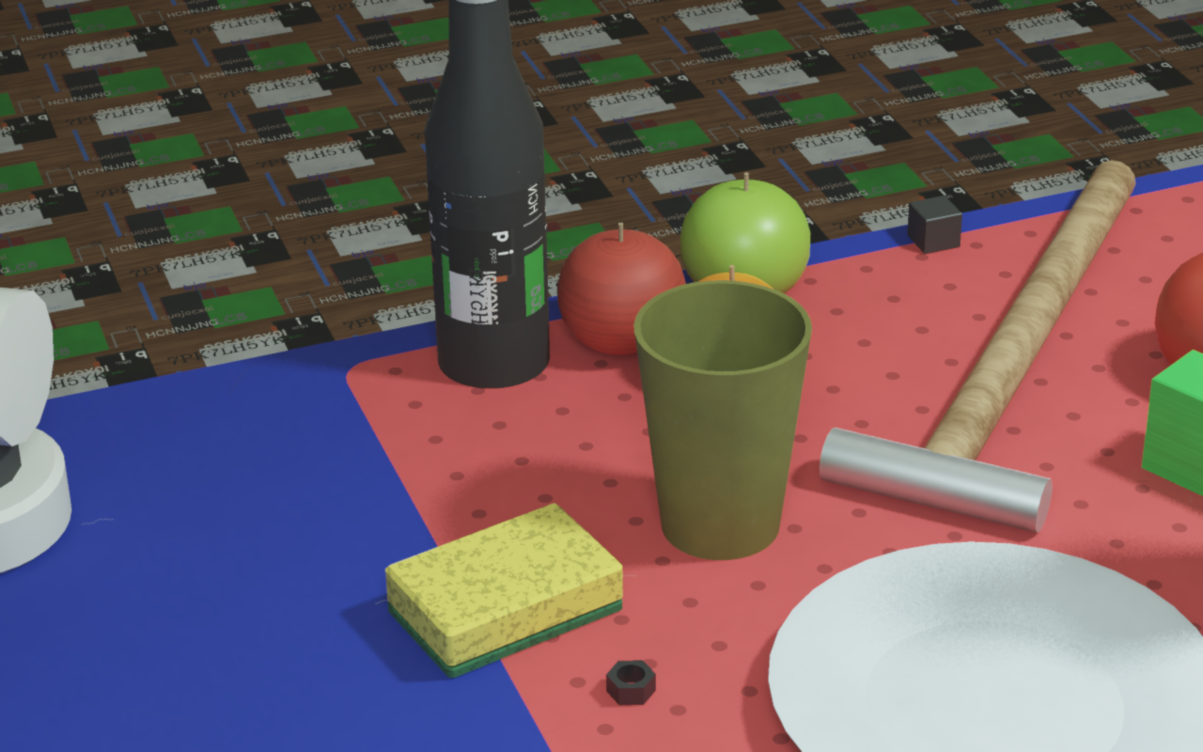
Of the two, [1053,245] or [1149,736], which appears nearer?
[1149,736]

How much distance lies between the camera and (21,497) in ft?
4.158

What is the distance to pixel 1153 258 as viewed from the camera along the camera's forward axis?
4.932 feet

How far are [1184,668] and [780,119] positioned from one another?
1.800 meters

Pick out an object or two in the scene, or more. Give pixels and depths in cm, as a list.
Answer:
- cup [722,415]: 121.8 cm
- nut [631,675]: 119.9 cm

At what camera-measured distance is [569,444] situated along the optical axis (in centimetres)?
135.9

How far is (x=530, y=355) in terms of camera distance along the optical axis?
140.1 cm

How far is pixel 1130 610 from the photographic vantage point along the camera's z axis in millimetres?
1217

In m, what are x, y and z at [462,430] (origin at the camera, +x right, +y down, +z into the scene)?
(-0.071, 0.028, 1.370)

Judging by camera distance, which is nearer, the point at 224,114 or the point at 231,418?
the point at 231,418

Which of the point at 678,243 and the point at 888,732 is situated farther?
the point at 678,243

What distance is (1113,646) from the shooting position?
1.206 metres

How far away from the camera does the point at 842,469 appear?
1.310m

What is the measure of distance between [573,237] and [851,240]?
121.5cm

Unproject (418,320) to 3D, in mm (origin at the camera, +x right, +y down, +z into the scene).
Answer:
(-177, -54, 2599)

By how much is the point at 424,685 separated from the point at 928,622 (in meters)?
0.232

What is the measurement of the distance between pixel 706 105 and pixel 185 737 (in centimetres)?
187.1

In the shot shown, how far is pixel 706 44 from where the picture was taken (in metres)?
3.091
